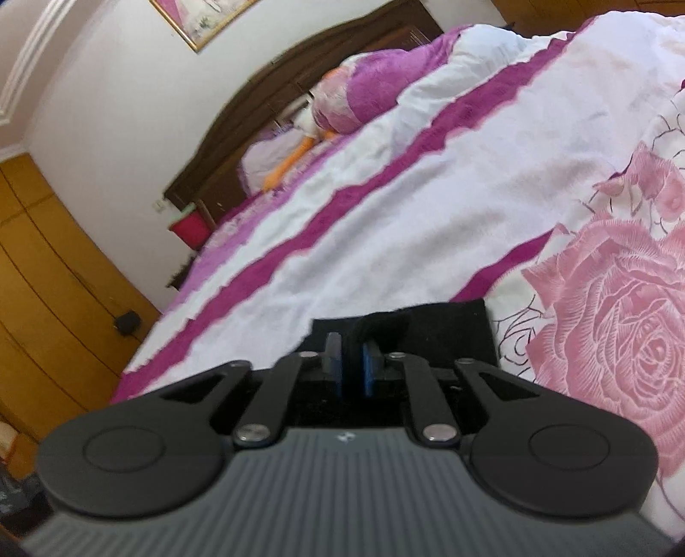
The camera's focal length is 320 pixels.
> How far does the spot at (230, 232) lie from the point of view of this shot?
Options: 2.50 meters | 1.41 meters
1.41 meters
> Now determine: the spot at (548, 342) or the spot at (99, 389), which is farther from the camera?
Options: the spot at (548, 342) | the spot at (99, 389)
the spot at (99, 389)
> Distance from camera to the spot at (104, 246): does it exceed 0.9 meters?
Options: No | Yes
Yes
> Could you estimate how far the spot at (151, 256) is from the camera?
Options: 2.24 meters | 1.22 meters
2.24 meters
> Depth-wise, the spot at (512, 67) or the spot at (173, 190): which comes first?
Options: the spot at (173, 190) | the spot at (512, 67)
the spot at (512, 67)
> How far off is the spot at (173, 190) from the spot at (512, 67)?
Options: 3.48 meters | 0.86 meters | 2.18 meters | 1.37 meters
2.18 meters
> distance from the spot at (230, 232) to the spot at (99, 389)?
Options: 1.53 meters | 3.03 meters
1.53 meters
